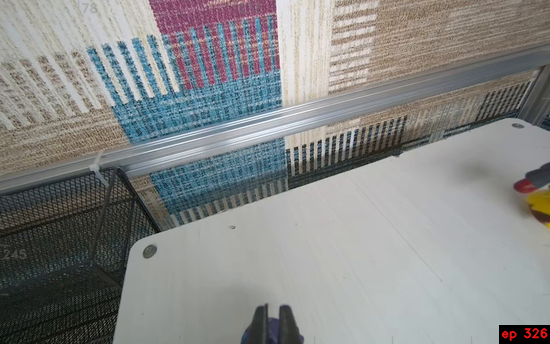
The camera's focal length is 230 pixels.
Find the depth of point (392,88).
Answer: ~0.345 meters
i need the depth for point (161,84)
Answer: ~0.274 meters
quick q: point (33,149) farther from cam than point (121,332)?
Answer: Yes
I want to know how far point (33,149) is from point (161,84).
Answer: ~0.166 meters
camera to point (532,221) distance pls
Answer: ~0.204 meters
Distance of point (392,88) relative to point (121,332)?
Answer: ~0.405 meters
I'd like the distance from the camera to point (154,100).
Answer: ~0.282 meters
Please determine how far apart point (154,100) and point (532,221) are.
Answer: ~0.398 meters
